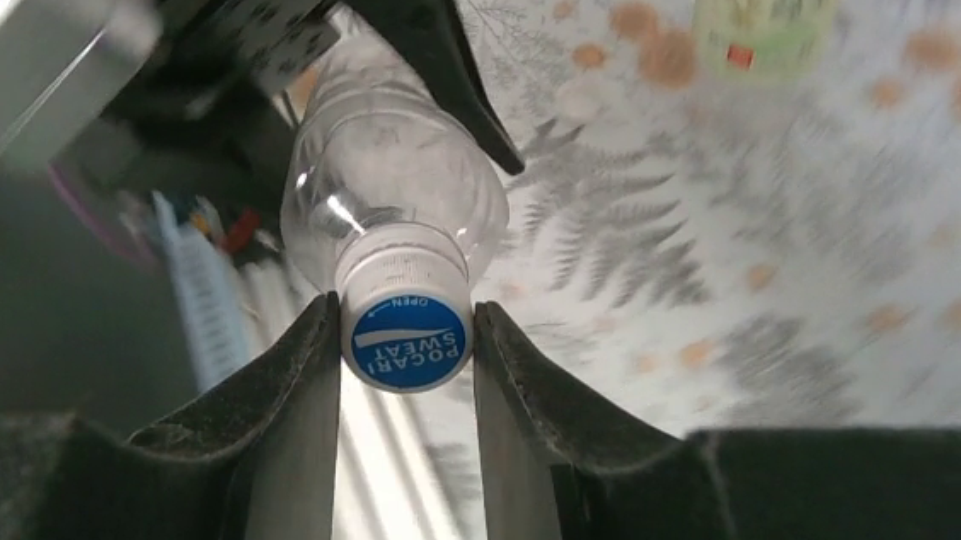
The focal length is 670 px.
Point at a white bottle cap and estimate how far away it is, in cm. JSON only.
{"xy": [402, 275], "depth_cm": 14.0}
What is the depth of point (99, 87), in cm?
11.9
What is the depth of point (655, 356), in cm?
38.4
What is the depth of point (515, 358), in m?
0.11
